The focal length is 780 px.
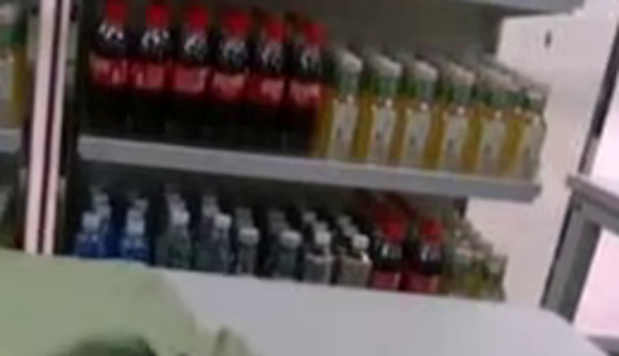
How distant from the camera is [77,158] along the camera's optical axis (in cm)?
133.9

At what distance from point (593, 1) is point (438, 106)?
0.381 meters

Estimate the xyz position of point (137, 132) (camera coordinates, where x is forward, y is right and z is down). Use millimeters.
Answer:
(1413, -316, -83)

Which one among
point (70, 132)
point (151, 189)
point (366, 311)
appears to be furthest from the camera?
point (151, 189)

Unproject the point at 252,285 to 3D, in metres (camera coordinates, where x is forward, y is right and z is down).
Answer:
(0.633, -0.048, 0.088)

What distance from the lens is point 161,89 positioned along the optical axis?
1412mm

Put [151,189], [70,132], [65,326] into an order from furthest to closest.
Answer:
1. [151,189]
2. [70,132]
3. [65,326]

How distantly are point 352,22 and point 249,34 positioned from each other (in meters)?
0.378

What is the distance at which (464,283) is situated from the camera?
1582 mm

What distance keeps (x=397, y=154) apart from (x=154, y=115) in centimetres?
46.2

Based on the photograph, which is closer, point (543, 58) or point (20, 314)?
point (20, 314)

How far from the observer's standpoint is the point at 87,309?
50.2cm

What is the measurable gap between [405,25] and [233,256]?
0.677 meters

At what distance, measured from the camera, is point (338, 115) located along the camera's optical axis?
4.849 ft

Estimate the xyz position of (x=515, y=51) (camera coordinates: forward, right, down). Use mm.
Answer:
(1793, 430, -266)

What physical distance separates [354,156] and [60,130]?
0.549 metres

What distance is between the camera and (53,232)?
4.302 feet

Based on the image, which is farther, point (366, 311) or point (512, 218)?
point (512, 218)

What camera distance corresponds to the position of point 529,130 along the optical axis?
1.561 meters

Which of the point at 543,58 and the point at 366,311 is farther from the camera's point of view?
the point at 543,58

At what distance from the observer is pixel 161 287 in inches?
22.05

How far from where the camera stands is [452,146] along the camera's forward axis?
5.046ft

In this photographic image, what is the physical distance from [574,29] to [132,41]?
85.9cm
